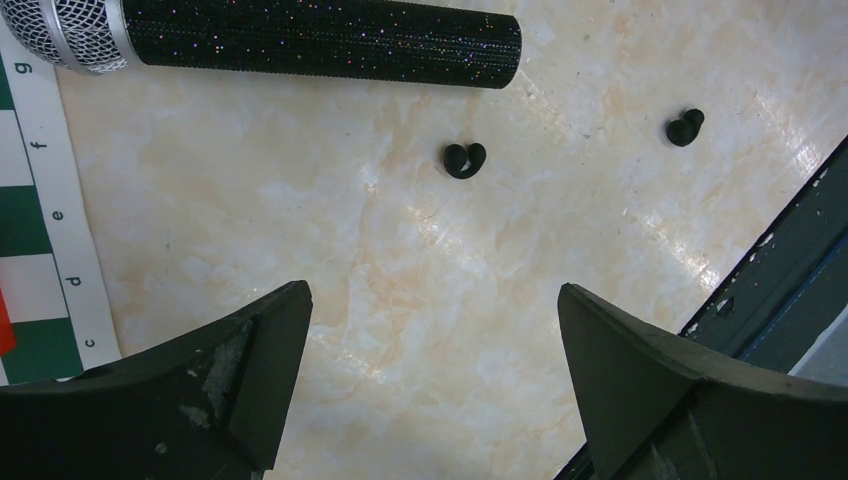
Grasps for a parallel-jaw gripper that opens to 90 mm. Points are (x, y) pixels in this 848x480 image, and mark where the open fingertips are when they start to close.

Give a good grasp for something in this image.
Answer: [[418, 182], [507, 134]]

